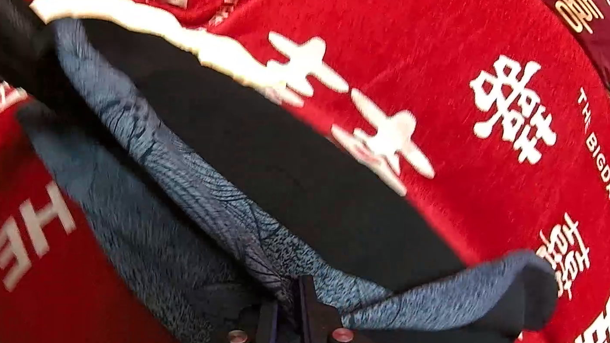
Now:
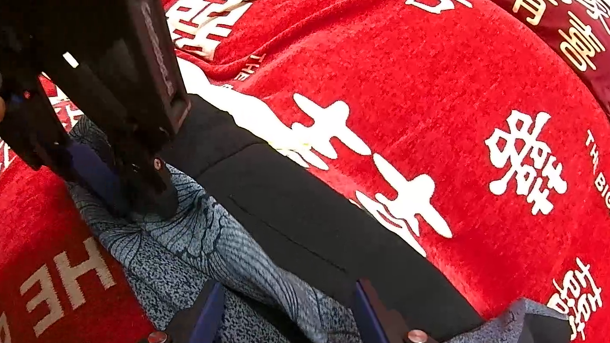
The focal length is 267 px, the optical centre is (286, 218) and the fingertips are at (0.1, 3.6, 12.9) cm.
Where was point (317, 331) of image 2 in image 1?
[269, 272]
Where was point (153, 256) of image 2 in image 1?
[105, 187]
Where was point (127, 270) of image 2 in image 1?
[85, 209]
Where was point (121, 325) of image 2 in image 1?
[83, 267]
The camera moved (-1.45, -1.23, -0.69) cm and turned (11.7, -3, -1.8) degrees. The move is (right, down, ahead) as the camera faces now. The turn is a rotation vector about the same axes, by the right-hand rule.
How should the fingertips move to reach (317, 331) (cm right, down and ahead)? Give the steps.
Same point in image 1: (269, 272)
Lens distortion: too large to triangulate
Estimated depth ≈ 12.3 cm
Right of the camera ≈ 1.5 cm
Down from the camera ≈ 5.6 cm
Offset = (right, down, depth) - fingertips = (1.5, 5.6, 12.3) - (0.1, 3.6, 12.9) = (1.4, 2.0, -0.6) cm
Between the fingers? maybe
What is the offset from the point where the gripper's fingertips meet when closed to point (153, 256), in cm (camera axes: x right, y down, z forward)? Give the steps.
Same point in image 1: (105, 187)
Lens distortion: too large to triangulate
Estimated depth ≈ 12.9 cm
Right of the camera ≈ -7.1 cm
Down from the camera ≈ 2.0 cm
Offset = (right, down, depth) - fingertips = (-7.1, 2.0, 12.9) - (0.1, 3.6, 12.9) = (-7.2, -1.6, 0.0) cm
Between the fingers? no
